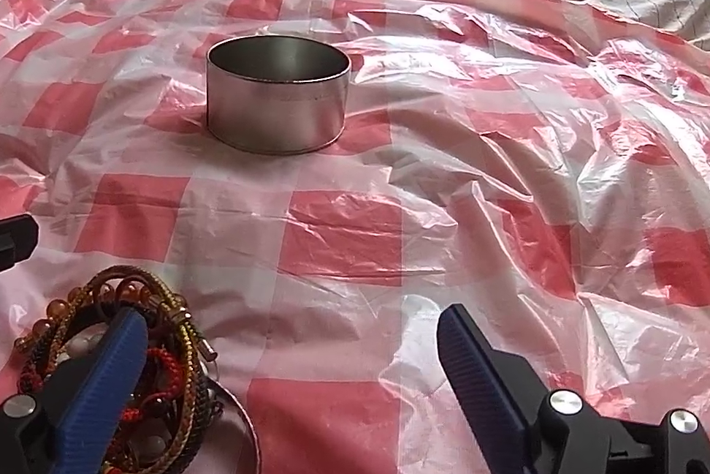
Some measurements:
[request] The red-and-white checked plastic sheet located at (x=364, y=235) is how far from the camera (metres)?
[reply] About 0.218 m
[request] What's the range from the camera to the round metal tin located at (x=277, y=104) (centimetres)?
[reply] About 26.8 cm
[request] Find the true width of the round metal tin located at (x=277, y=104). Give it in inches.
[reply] About 3.6 in
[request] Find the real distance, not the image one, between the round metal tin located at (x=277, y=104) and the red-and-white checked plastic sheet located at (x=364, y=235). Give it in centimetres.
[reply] About 10.0 cm
